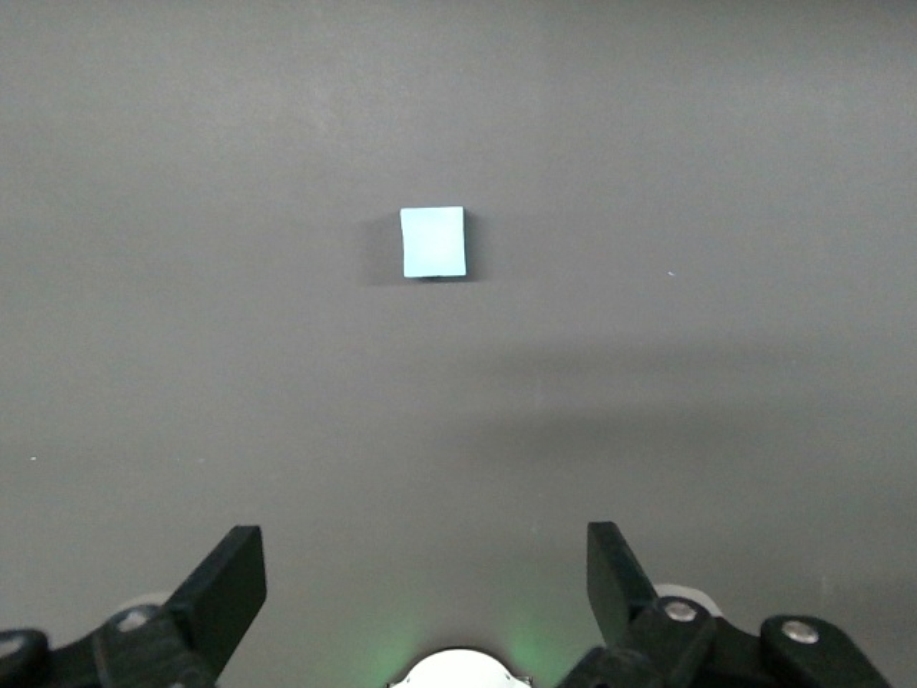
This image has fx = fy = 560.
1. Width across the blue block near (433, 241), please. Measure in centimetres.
around 5.9 centimetres
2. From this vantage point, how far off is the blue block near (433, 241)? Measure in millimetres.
around 503 millimetres
